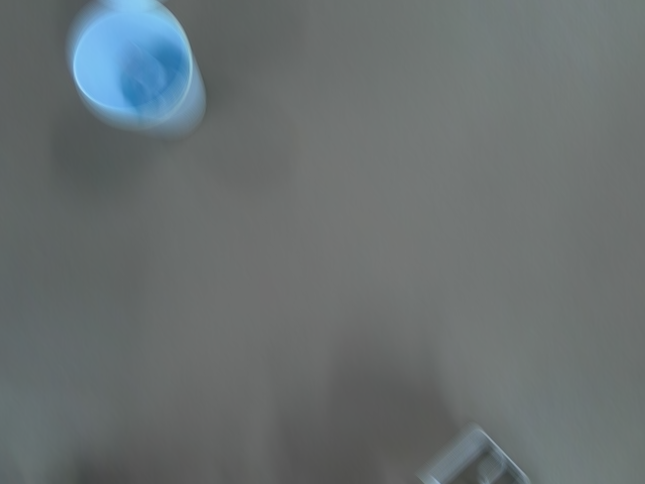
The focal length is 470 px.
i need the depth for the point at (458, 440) approx. 39.6 centimetres
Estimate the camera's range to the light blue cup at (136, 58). approx. 34.9 centimetres
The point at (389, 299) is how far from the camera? approx. 39.1 centimetres
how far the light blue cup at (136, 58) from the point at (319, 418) approx. 32.0 centimetres
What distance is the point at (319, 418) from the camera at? approx. 39.5 centimetres
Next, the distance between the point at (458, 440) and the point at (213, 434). approx. 20.7 centimetres
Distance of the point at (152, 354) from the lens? approx. 39.3 centimetres
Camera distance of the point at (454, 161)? approx. 38.7 centimetres
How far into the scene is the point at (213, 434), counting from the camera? approx. 39.5 centimetres
